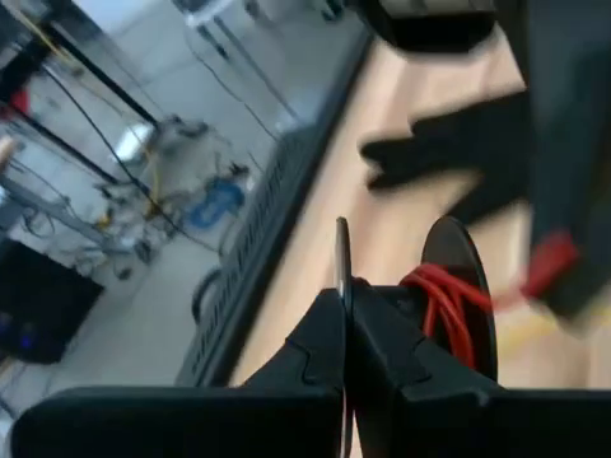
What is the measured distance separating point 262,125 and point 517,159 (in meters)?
2.014

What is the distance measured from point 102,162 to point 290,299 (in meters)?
3.031

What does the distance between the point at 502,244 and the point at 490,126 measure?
0.286 ft

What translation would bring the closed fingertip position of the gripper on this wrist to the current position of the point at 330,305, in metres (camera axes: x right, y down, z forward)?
(-0.006, -0.004, -0.021)

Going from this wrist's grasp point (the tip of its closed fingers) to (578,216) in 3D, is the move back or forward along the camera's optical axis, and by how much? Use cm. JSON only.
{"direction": "back", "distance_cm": 3.5}

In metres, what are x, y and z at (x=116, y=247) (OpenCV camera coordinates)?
(-1.062, 0.104, 2.316)

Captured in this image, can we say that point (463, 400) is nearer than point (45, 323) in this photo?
Yes

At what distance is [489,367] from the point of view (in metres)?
0.101

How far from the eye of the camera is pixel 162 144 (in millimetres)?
2778

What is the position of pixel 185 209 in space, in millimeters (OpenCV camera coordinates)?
(-625, -102, 2149)

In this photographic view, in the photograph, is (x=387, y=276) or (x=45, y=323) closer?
(x=387, y=276)

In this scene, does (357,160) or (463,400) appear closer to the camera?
(463,400)

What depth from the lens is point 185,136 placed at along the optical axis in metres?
2.723

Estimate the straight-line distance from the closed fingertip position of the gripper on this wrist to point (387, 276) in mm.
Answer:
186

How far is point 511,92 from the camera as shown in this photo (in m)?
0.293

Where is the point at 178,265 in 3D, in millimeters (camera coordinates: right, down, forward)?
(-583, 167, 1898)

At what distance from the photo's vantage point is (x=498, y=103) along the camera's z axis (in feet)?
0.960

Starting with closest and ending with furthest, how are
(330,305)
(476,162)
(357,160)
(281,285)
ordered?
(330,305), (476,162), (281,285), (357,160)

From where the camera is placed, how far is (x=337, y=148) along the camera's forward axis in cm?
41.0

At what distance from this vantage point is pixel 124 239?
7.685 feet

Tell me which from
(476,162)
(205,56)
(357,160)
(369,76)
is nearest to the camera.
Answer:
(476,162)

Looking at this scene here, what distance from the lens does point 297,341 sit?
7.2 cm

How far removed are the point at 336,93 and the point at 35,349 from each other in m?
2.173

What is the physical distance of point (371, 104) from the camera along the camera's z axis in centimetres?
41.8

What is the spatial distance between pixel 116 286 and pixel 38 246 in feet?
1.866

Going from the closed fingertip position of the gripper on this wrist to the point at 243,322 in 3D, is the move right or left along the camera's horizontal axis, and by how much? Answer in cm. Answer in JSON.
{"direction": "left", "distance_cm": 6.1}

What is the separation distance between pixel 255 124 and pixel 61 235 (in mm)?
1290
